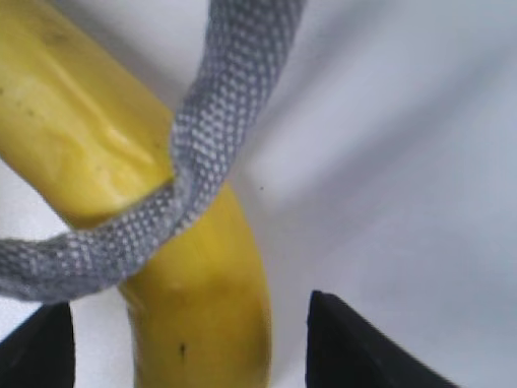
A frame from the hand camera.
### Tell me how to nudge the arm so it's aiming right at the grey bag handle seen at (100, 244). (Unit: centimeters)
left: 1.9 cm, up: 2.6 cm

